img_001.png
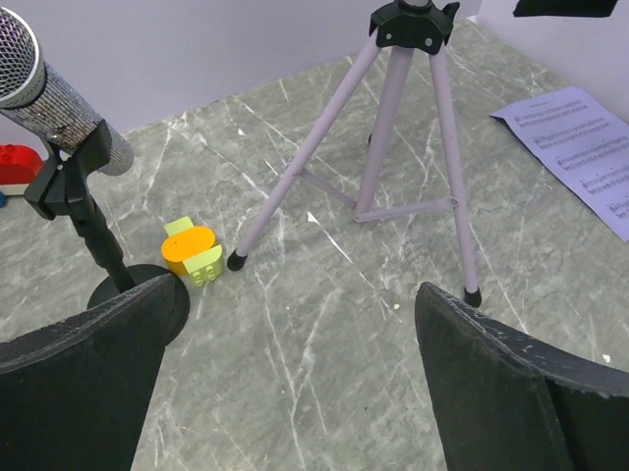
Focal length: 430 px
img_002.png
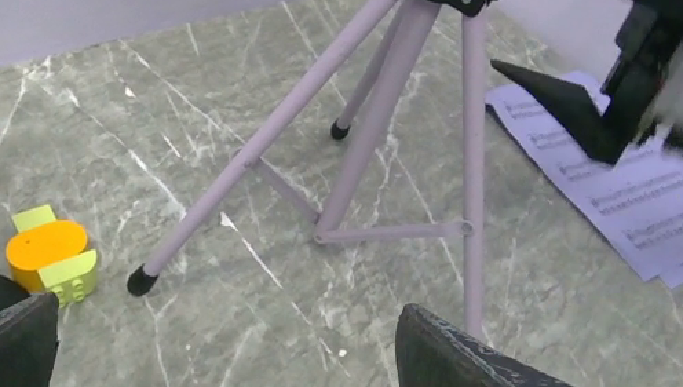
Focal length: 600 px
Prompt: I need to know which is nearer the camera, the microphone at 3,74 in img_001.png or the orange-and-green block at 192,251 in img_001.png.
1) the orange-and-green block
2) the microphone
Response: 2

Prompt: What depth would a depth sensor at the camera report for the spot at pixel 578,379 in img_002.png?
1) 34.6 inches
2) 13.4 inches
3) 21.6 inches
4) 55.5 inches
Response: 3

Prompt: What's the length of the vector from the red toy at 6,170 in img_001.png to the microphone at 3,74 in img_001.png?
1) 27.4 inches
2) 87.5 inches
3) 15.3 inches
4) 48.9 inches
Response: 3

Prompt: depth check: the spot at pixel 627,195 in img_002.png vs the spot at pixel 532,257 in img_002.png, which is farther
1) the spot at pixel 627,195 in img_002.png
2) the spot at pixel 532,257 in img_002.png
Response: 1

